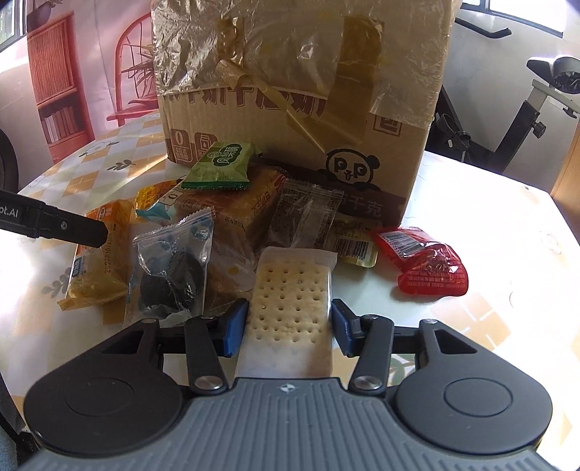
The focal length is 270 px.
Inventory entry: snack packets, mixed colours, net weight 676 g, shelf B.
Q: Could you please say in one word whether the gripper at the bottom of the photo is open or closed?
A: Open
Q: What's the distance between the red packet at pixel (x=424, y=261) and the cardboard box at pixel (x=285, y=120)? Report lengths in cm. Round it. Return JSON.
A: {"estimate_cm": 16}
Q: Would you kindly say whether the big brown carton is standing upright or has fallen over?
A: The big brown carton is standing upright.
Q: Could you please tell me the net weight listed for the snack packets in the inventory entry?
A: The listed net weight is 676 g.
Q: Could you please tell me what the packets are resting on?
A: A pale, patterned flat surface.
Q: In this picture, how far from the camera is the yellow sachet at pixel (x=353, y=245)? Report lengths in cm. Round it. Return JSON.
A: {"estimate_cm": 21}
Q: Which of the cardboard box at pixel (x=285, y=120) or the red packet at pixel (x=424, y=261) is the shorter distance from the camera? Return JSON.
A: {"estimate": "red packet"}
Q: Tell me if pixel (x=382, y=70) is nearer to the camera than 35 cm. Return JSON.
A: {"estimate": true}
